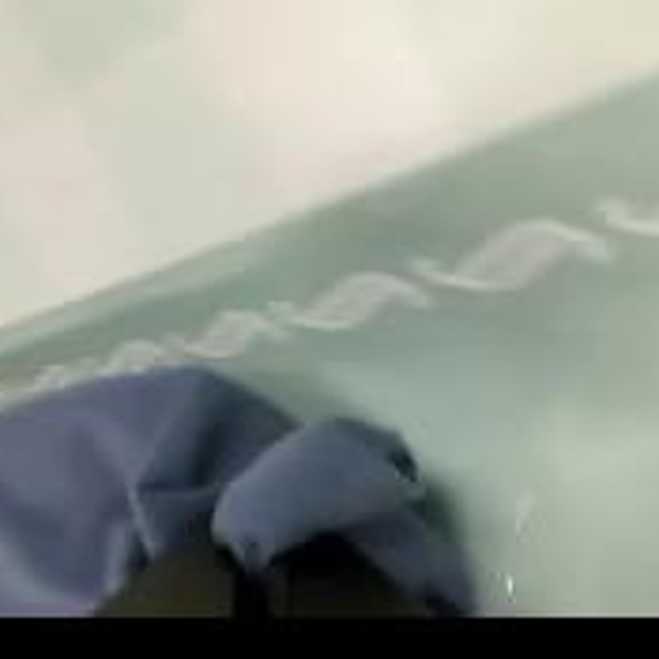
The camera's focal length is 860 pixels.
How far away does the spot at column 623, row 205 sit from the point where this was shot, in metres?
It's about 0.146 metres away.
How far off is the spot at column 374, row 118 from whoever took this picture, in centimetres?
Estimated at 16.0 centimetres.
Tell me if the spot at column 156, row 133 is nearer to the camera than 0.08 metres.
No.
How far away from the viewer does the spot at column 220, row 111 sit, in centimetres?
The depth is 17.5 centimetres.
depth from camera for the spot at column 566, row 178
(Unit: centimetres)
Maybe 14.9 centimetres.
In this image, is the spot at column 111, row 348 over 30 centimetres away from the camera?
No.
